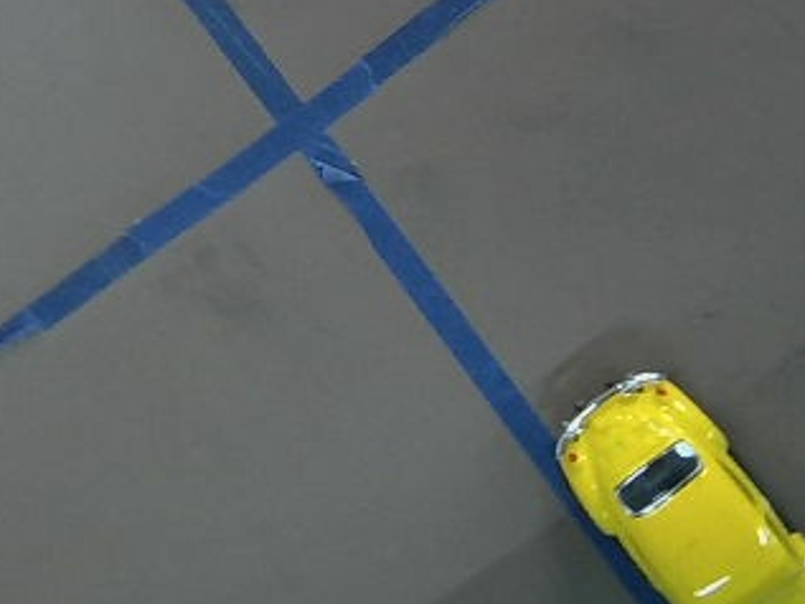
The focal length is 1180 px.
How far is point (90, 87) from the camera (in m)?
0.357
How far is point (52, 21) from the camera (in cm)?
35.4
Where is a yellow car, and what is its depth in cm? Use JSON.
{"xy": [646, 465], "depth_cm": 34.5}
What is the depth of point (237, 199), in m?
0.363
